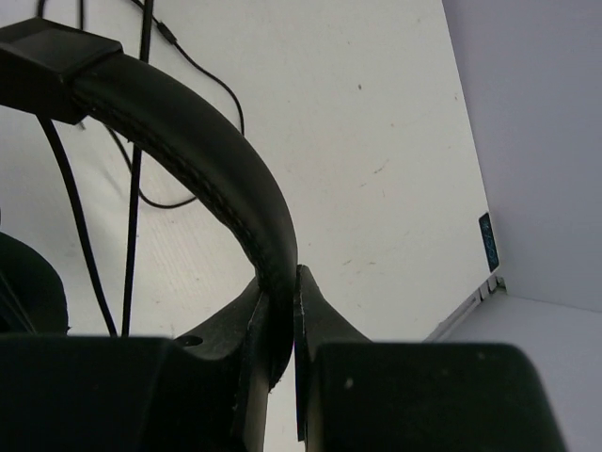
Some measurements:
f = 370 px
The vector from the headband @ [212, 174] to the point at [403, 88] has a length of 19.6 inches.
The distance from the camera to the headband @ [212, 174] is 3.6 inches.
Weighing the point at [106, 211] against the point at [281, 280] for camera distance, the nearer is the point at [281, 280].
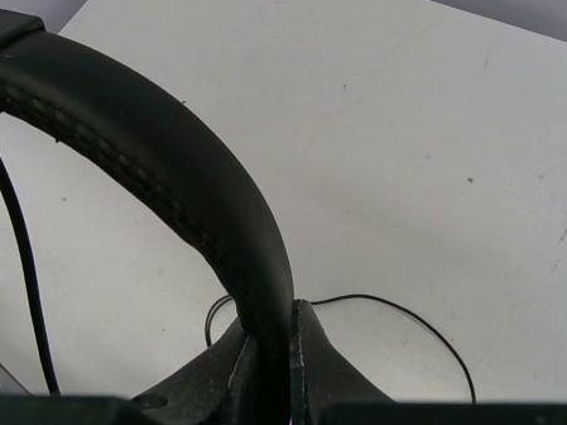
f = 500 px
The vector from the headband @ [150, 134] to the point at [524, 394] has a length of 18.3 inches.
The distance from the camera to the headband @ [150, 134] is 3.7 inches.
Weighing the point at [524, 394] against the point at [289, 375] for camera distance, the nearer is the point at [289, 375].
